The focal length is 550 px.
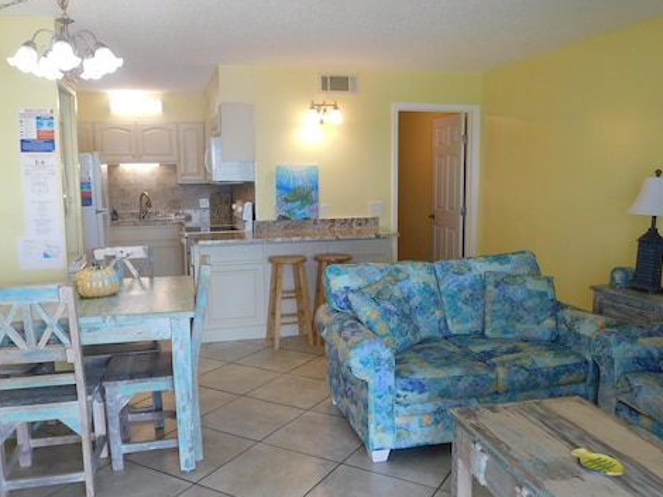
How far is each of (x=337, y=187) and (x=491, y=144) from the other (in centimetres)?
159

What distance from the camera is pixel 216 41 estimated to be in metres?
4.08

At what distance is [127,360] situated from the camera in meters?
2.82

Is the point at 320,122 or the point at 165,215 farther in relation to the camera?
the point at 165,215

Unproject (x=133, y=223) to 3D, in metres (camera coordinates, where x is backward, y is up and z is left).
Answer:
(-6.57, 0.30, 2.40)

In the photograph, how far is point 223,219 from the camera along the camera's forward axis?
720cm

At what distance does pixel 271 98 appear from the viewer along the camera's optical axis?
16.6ft

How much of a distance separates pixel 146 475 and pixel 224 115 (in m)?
3.19

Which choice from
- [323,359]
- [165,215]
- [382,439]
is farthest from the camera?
[165,215]

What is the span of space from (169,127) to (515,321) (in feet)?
16.5

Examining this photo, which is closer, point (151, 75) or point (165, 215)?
point (151, 75)

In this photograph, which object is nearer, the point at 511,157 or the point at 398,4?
the point at 398,4

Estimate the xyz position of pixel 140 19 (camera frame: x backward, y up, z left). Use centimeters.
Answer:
(-347, 146, 122)

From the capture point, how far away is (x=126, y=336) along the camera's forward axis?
2517mm

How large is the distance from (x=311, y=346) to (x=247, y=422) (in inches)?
58.2

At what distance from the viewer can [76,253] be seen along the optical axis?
4281mm

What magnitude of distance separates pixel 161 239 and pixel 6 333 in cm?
448

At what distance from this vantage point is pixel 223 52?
4456mm

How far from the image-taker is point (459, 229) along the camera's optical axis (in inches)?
230

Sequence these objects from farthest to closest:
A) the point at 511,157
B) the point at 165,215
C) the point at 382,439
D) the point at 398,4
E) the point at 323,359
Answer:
the point at 165,215 > the point at 511,157 > the point at 323,359 > the point at 398,4 > the point at 382,439

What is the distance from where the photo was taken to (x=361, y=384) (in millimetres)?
2733

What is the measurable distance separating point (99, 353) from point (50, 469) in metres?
0.62

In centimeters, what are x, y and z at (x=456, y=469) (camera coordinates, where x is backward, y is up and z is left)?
(-218, -88, -50)
